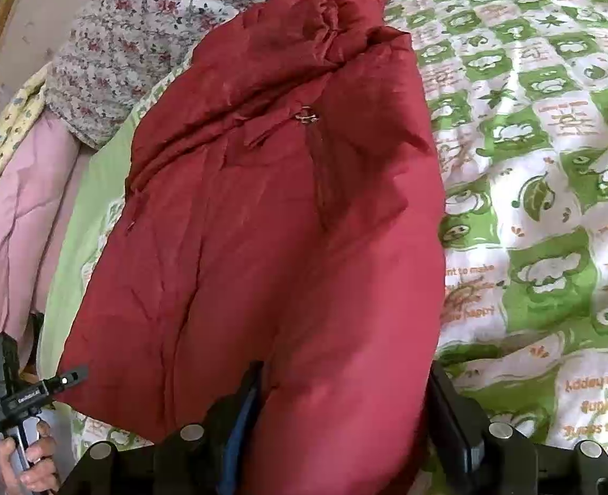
Operator: How much distance separates the camera from the spot at pixel 412,35 in inches? Format: JSON
Robot: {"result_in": 11.2}
Operator: I want to know how far the spot at pixel 460,430 is from the spot at pixel 166,146. I need it in inches. Format: JSON
Robot: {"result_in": 17.2}
Operator: Let me know the depth of the spot at pixel 282,396. I need it in inches. Format: JSON
Robot: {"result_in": 3.4}
Operator: Say the depth of the spot at pixel 63,284. I need it in inches. Format: JSON
Robot: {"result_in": 26.4}
Operator: Tell me how far it is between the spot at pixel 377,308 and the spot at pixel 412,35. I need it in inches. Format: JSON
Robot: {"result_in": 12.8}
Operator: I'd like to know which is nearer the camera: the spot at pixel 377,308 or the spot at pixel 166,146. Format: JSON
Robot: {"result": "spot at pixel 377,308"}
Operator: What's the depth to the spot at pixel 460,430 in inches? Format: JSON
Robot: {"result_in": 2.6}
